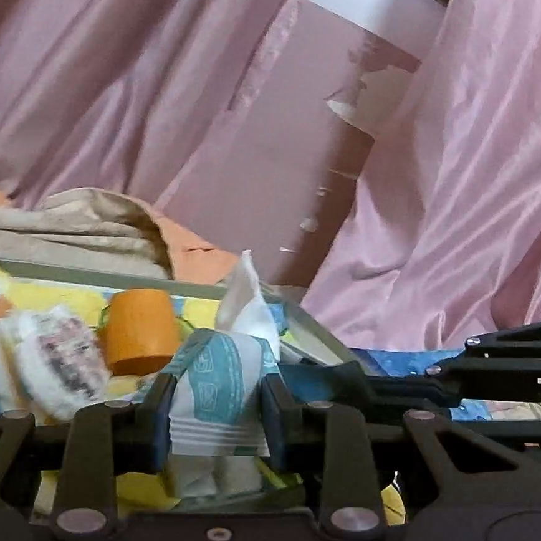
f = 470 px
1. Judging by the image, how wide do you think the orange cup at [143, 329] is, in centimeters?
4.6 centimeters
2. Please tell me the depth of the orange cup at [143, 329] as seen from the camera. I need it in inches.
10.3 inches
